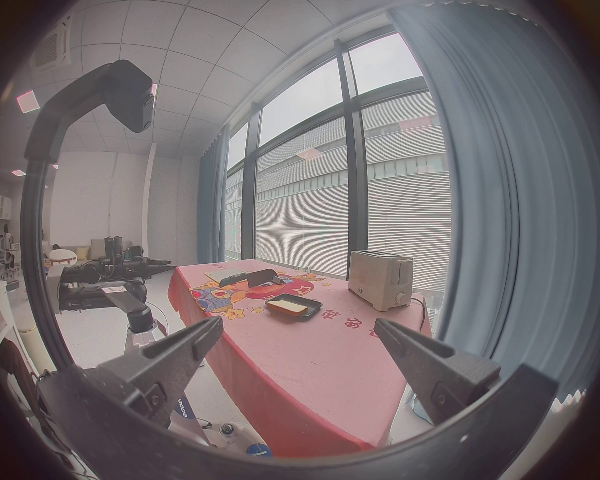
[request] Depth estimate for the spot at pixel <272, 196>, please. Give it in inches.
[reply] Around 64.7 inches
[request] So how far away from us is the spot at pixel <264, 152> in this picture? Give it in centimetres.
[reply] Around 175.5 centimetres
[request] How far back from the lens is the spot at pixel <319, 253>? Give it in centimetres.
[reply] Around 125.3 centimetres
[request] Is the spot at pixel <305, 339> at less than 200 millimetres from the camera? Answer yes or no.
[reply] No
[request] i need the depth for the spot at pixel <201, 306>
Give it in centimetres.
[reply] Around 42.5 centimetres
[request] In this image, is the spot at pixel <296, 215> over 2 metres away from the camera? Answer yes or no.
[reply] No
